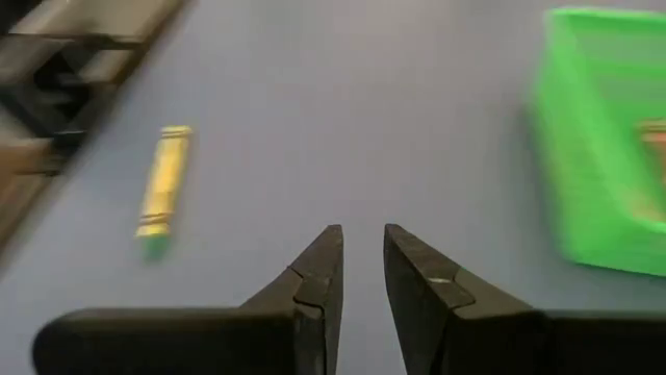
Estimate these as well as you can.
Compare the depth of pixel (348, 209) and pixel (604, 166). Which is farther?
pixel (348, 209)
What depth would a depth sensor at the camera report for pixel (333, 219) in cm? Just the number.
18.1
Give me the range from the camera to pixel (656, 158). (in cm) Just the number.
20.0
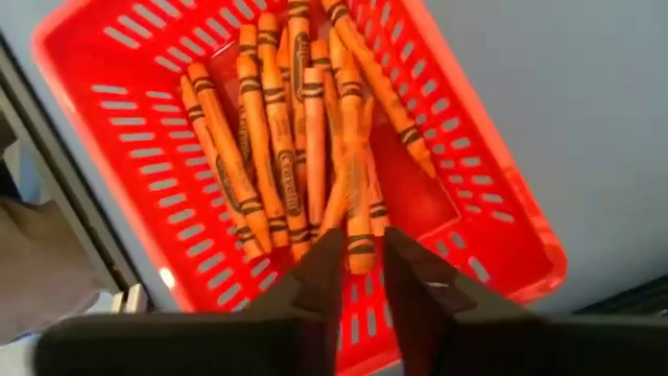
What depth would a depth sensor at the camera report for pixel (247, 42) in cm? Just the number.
14.8
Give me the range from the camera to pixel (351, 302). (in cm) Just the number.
14.5
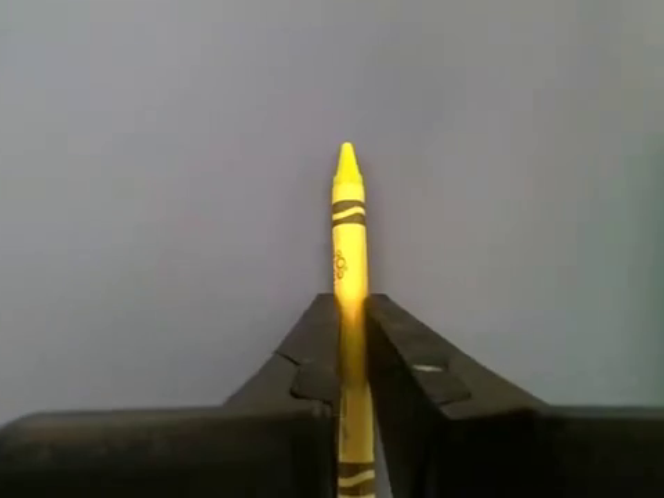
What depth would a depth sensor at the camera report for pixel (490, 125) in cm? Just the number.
13.6
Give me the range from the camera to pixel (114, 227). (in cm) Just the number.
10.7
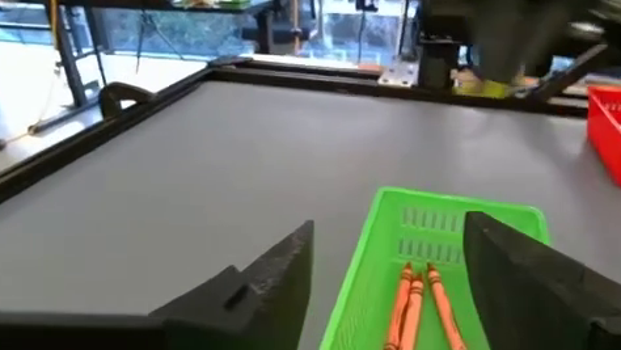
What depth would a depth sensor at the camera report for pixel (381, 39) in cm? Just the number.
315.8
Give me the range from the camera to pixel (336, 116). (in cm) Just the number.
56.5
